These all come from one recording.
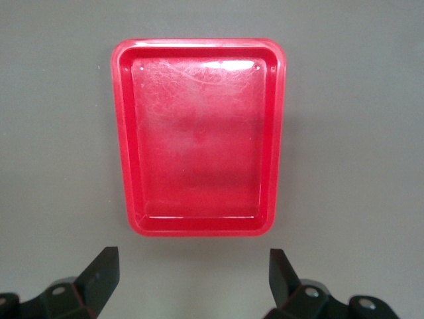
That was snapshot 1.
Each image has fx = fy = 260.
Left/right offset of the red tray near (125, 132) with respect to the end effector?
0.129m to the left.
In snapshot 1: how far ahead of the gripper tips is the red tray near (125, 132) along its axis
0.261m.
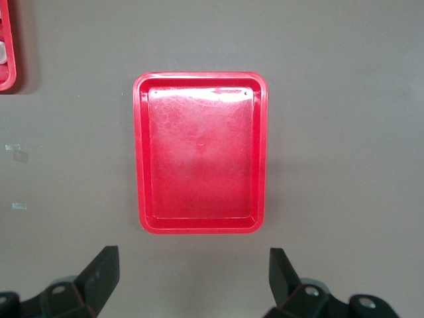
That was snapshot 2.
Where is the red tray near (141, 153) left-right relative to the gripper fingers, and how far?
0.132m to the left.
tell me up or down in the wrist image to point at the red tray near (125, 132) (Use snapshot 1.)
Up.
